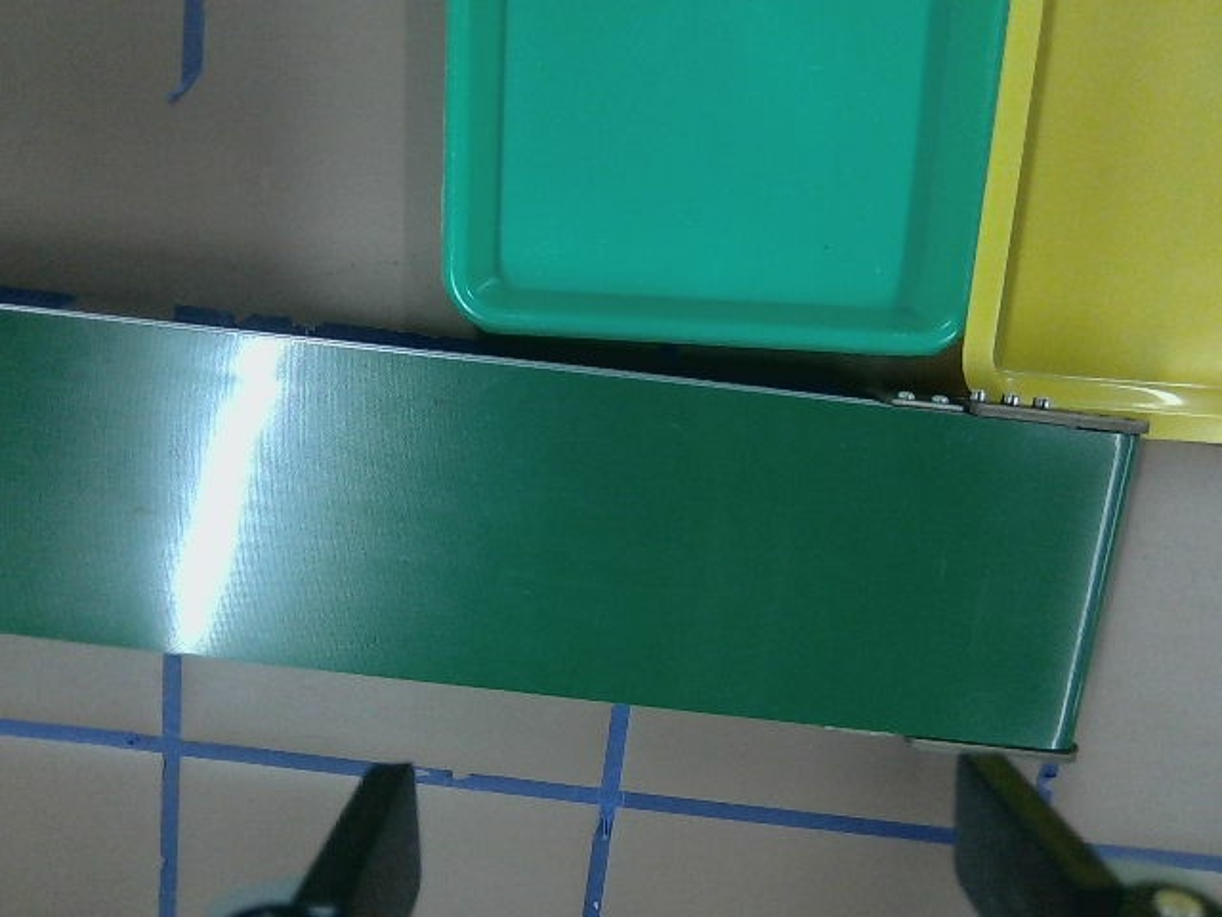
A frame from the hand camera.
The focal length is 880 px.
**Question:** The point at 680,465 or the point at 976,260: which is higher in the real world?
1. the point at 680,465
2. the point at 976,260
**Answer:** 1

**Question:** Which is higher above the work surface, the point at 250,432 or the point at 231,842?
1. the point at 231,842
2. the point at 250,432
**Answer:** 2

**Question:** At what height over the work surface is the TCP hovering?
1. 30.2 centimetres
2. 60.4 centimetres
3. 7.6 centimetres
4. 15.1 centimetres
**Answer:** 1

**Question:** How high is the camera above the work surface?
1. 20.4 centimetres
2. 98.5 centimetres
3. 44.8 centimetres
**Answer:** 3

